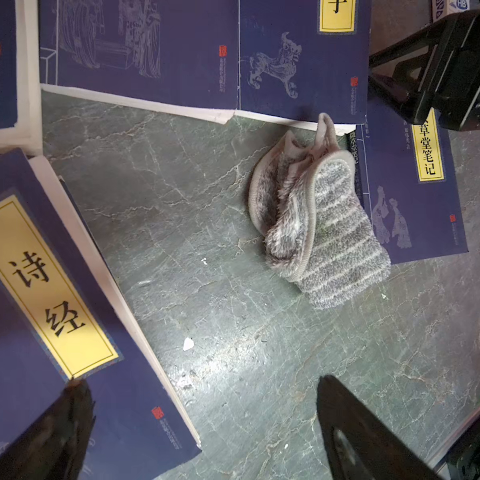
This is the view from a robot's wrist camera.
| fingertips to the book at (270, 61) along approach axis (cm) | 19.7 |
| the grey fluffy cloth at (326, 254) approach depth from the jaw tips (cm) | 11.3 |
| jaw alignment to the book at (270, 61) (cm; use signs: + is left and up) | [-5.4, 11.0] |
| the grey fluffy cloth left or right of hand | right |
